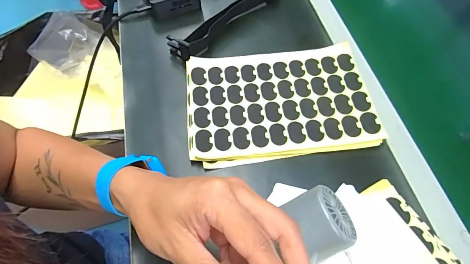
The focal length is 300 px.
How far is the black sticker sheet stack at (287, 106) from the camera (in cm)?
37.8
